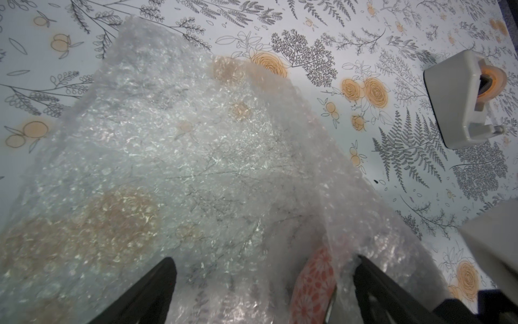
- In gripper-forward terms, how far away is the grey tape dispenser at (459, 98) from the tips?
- 18.5 centimetres
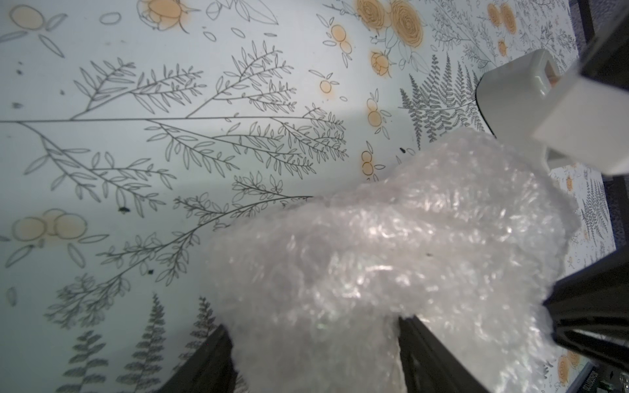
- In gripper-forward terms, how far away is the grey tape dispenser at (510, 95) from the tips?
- 16.6 centimetres
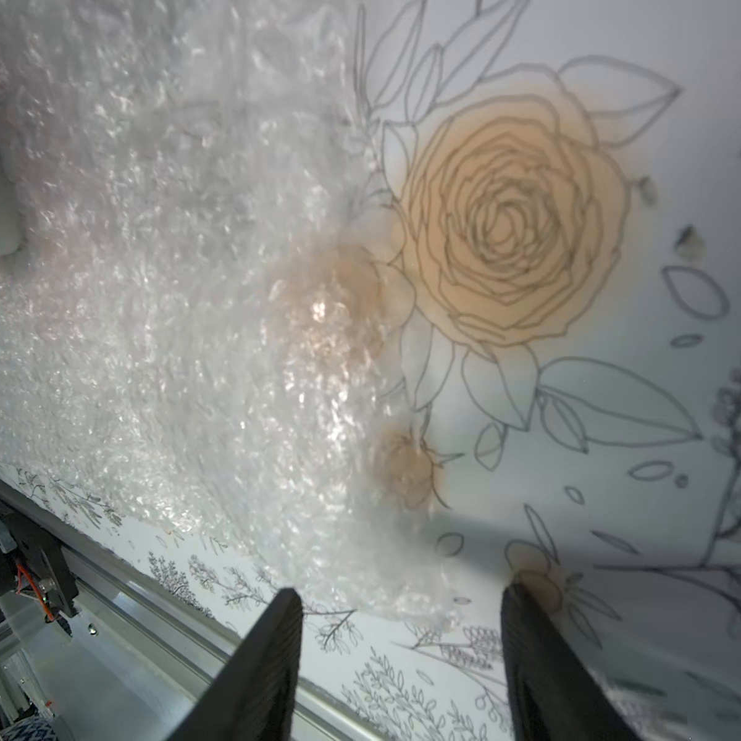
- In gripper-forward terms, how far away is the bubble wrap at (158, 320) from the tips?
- 6.4 centimetres
